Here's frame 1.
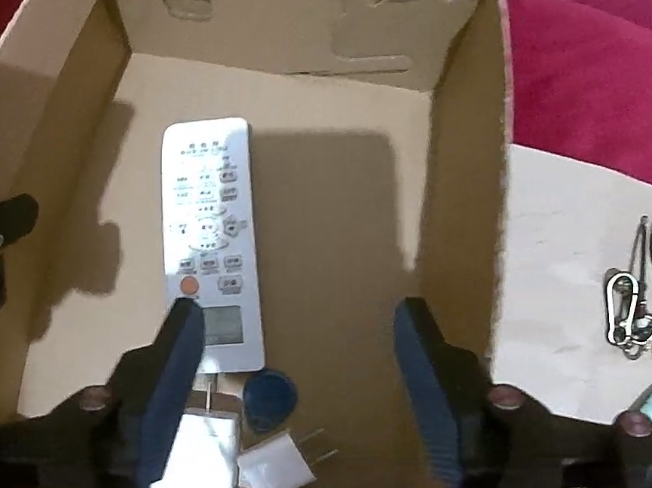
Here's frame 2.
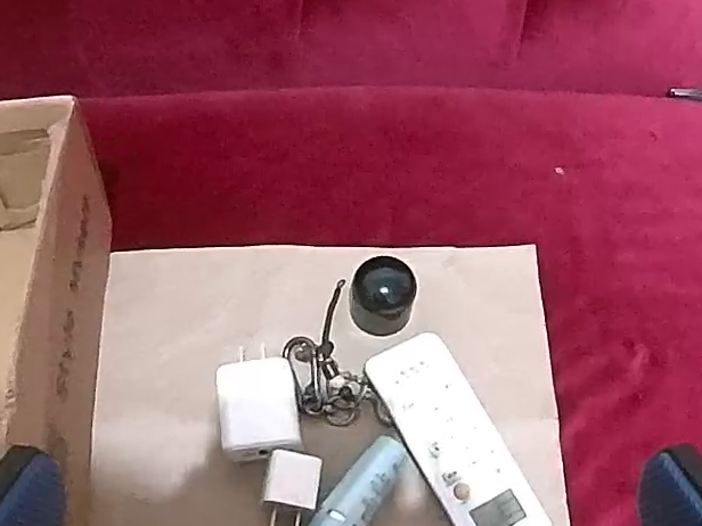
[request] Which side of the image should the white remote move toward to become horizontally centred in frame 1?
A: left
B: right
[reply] B
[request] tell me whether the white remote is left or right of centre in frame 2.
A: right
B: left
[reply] A
